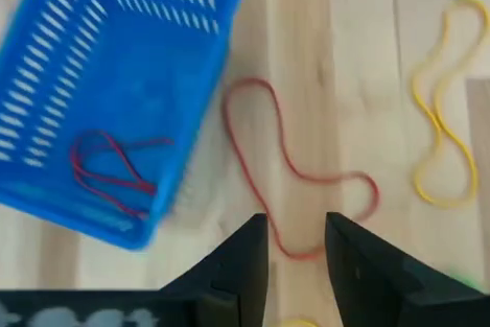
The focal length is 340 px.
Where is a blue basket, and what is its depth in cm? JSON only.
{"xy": [110, 63], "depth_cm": 23.5}
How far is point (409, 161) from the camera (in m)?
0.222
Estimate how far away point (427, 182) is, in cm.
22.0
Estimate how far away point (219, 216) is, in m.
0.222
